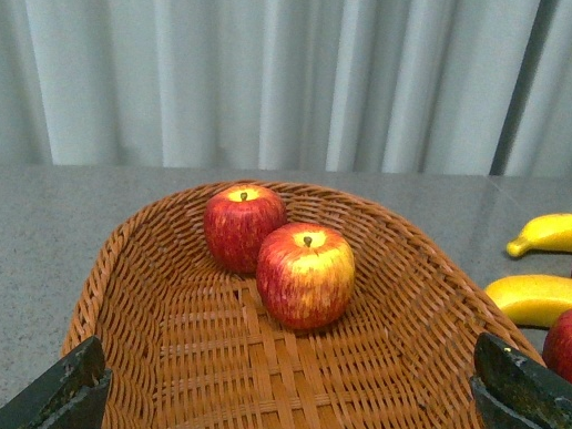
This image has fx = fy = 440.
**Left of the end effector or right of it, where's the apple basket @ x=221, y=397?**
left

**I want to know how far the apple basket @ x=221, y=397 is from the camera.**
266mm

